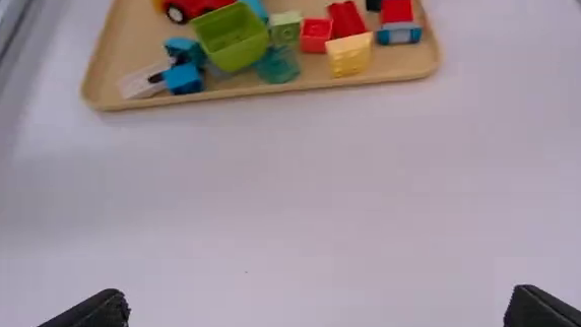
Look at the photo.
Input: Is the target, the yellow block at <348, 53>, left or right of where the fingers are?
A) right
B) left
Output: A
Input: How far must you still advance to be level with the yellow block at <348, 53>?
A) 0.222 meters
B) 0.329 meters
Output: B
